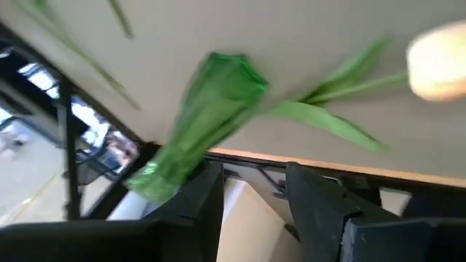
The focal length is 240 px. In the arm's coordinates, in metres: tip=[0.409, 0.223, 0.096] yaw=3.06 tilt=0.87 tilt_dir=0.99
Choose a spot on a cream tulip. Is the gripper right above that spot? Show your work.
Cream tulip: at (437, 59)
Going straight down, the gripper lands at: (331, 40)
Offset right in the picture ~ 0.048 m
Offset up in the picture ~ 0.027 m (measured in the arm's xy plane; from this camera angle, the point appears below the landing spot)
Picture right, in the arm's axes = (cos(yaw), sin(yaw)) = (cos(3.06), sin(3.06)) = (-0.997, 0.082)
Picture up, in the arm's axes = (-sin(yaw), cos(yaw)) = (-0.082, -0.997)
Move = offset right * picture right + offset up * picture up = 0.048 * (-0.997, 0.082) + 0.027 * (-0.082, -0.997) = (-0.050, -0.023) m
Goal = tip + move = (0.409, 0.223) + (-0.050, -0.023) = (0.359, 0.200) m
Distance to move = sqrt((-0.050)**2 + (-0.023)**2) = 0.055 m
Lined up (within 0.02 m)? 0.055 >= 0.02, so no
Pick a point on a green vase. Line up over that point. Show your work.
Green vase: at (211, 109)
Going straight down, the gripper lands at: (331, 40)
Offset right in the picture ~ -0.063 m
Offset up in the picture ~ -0.057 m
Picture right, in the arm's axes = (cos(yaw), sin(yaw)) = (cos(3.06), sin(3.06)) = (-0.997, 0.082)
Picture up, in the arm's axes = (-sin(yaw), cos(yaw)) = (-0.082, -0.997)
Move = offset right * picture right + offset up * picture up = -0.063 * (-0.997, 0.082) + (-0.057) * (-0.082, -0.997) = (0.067, 0.052) m
Goal = tip + move = (0.409, 0.223) + (0.067, 0.052) = (0.476, 0.275) m
Distance to move = sqrt(0.067**2 + 0.052**2) = 0.085 m
Lined up before the move (within 0.02 m)? 0.085 >= 0.02, so no
